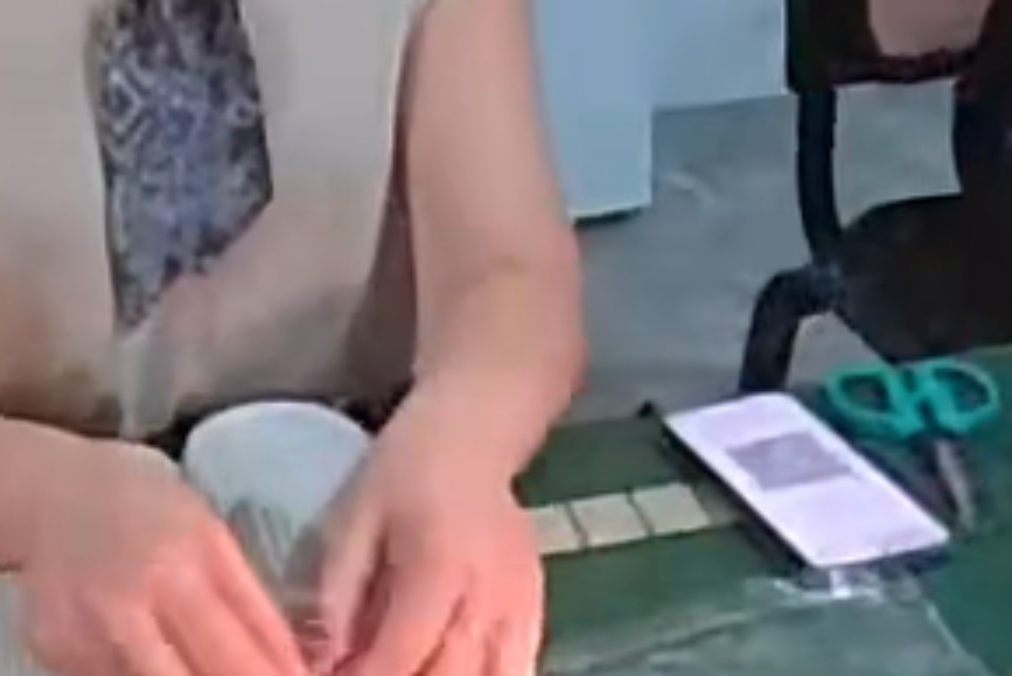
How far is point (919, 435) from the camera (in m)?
1.038
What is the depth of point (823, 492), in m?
0.986
